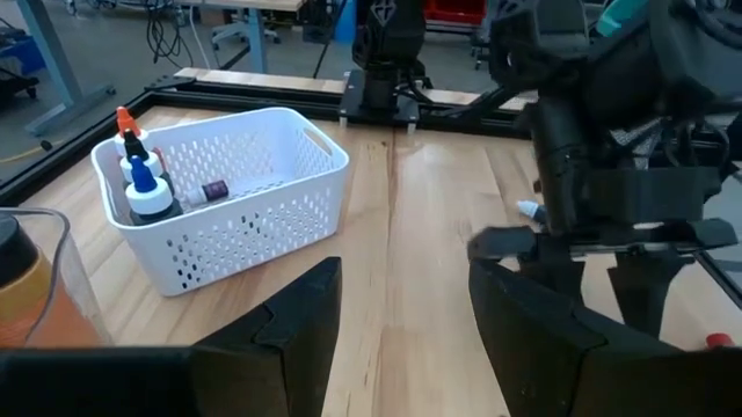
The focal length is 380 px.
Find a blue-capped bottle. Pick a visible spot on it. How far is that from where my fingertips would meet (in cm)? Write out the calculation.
Where the fingertips would meet: at (408, 277), depth ≈ 11.0 cm
Blue-capped bottle: at (155, 206), depth ≈ 26.4 cm
Forward = object depth - fingertip depth = 26.4 - 11.0 = 15.4 cm
Right of the fingertips ≈ -16.4 cm
Down from the fingertips ≈ -2.3 cm
Straight-line distance = sqrt(forward^2 + right^2 + down^2) = sqrt(15.4^2 + (-16.4)^2 + (-2.3)^2) = 22.6 cm
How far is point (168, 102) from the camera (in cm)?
59.4
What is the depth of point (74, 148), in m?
0.455
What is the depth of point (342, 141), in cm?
54.6
